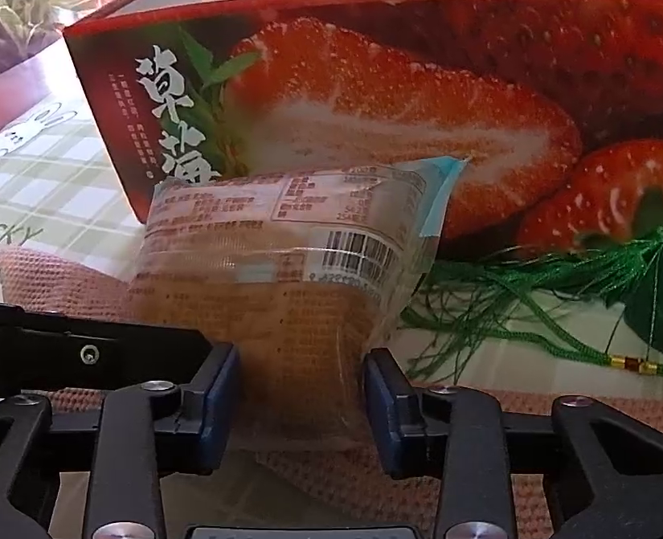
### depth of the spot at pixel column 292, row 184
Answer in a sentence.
Along the camera's viewing axis, the spot at pixel column 292, row 184 is 0.164m out.

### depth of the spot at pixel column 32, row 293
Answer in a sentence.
Along the camera's viewing axis, the spot at pixel column 32, row 293 is 0.284m out.

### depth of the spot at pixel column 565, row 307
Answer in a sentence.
Along the camera's viewing axis, the spot at pixel column 565, row 307 is 0.235m out.

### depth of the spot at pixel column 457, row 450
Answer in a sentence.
Along the camera's viewing axis, the spot at pixel column 457, row 450 is 0.078m out.

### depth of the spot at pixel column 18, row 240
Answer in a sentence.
Along the camera's viewing axis, the spot at pixel column 18, row 240 is 0.364m out.

